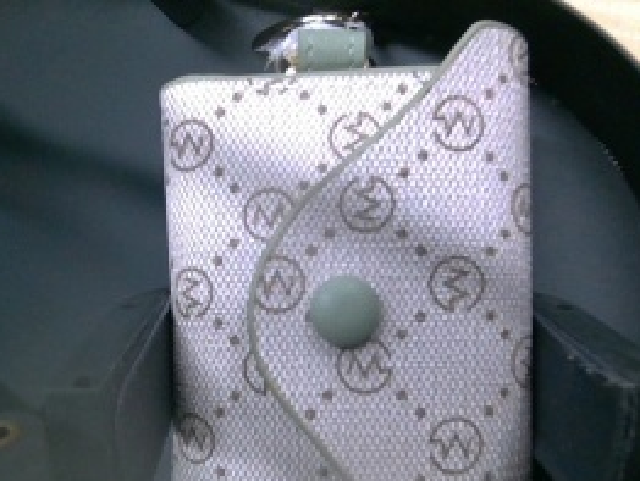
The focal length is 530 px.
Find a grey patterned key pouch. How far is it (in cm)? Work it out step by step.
Location: (348, 172)
Opposite edges: (173, 310), (527, 303)
Apparent size = √((527 − 173)² + (310 − 303)²) = 354 px
True size ≈ 5.5 cm
Depth = focal length × true size ÷ apparent size = 530 × 5.5 ÷ 354 = 8.2 cm
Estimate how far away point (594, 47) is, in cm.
8.9
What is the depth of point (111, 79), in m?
0.155
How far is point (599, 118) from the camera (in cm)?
10.2
